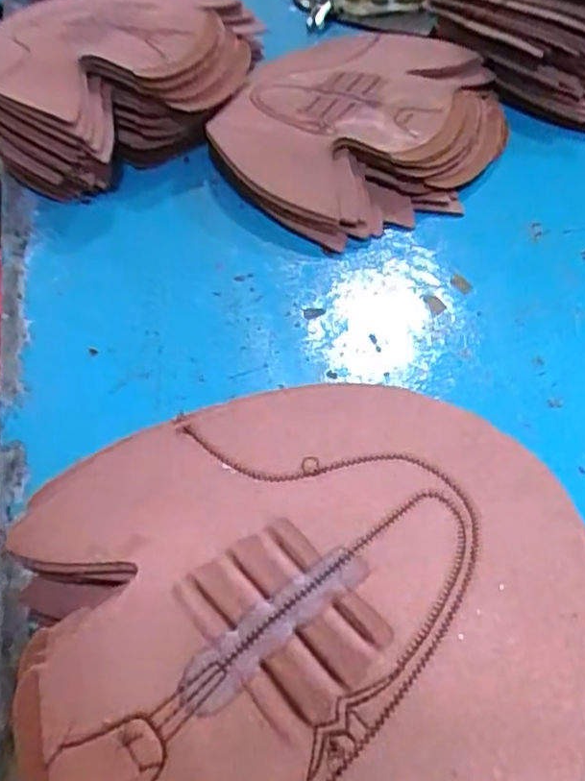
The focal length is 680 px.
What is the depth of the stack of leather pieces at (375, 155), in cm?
45.2
